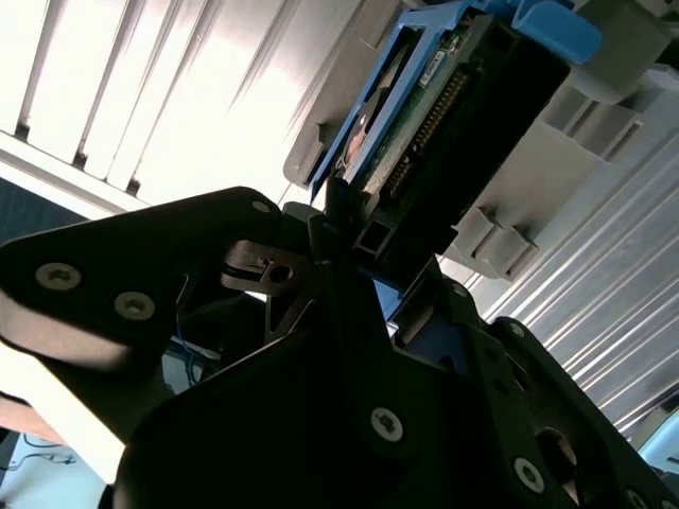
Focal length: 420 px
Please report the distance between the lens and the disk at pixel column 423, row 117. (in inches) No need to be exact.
4 inches or so.

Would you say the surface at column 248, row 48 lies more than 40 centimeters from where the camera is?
no

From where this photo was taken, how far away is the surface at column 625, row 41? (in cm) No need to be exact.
About 14 centimeters from the camera.

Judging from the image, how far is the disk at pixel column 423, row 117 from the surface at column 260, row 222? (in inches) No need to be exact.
Just about 2 inches.

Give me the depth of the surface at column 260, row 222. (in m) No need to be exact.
The depth is 0.11 meters.

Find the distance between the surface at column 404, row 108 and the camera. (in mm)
Estimated at 136 millimeters.

